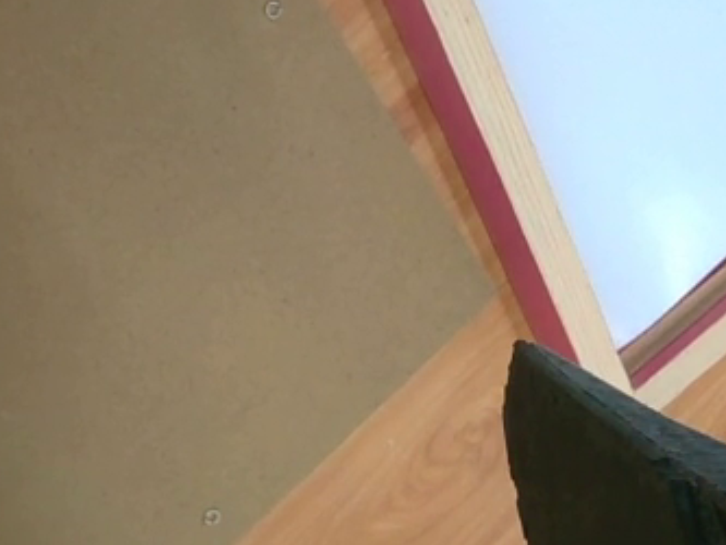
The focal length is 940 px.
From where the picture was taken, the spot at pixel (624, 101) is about 32 centimetres away.
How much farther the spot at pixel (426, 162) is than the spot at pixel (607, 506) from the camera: 17 centimetres.
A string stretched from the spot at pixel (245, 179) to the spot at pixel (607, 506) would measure 16 centimetres.
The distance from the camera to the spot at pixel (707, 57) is 33 centimetres.
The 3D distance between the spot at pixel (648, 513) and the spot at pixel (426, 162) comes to 19 centimetres.
